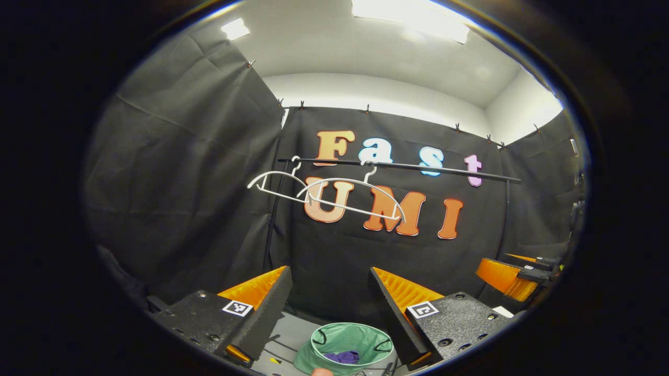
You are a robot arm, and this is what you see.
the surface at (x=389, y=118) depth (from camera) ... 1.075 metres.
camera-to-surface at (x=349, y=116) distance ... 1.108 metres.
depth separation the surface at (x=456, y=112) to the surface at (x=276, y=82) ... 0.295 metres.
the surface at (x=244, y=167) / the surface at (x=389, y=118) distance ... 1.043 metres.
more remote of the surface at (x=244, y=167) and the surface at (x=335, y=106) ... The surface at (x=335, y=106).
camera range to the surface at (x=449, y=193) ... 0.917 metres.
